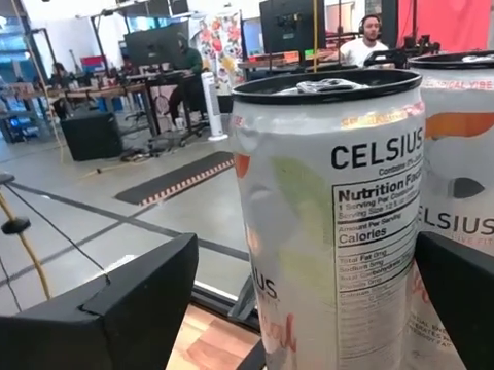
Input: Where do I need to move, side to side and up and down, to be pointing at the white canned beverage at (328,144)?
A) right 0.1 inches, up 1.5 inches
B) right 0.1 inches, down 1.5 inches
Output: A)
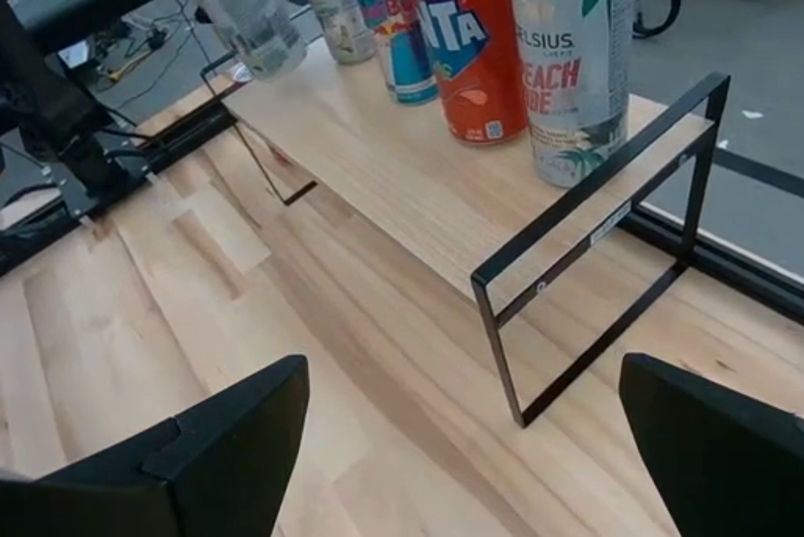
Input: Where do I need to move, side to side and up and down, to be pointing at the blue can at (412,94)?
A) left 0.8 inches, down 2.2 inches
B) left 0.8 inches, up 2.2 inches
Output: B)
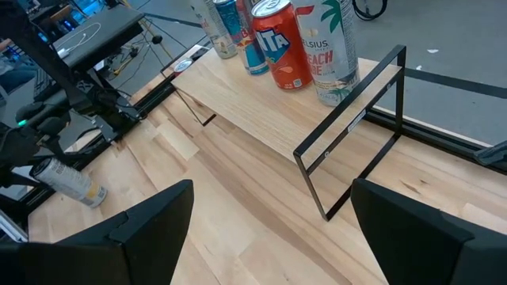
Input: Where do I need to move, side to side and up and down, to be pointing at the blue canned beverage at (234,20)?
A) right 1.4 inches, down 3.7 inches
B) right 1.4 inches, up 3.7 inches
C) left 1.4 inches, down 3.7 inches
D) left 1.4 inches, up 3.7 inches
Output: D)
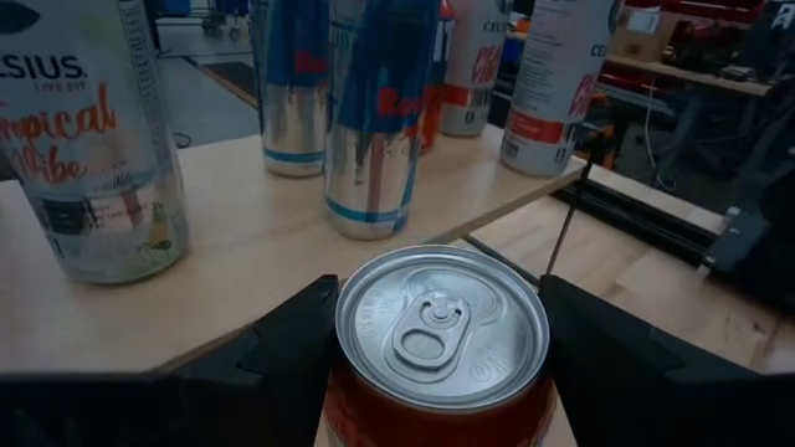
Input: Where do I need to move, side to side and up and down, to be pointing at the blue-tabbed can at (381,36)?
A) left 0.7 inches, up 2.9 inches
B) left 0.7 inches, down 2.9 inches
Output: A)
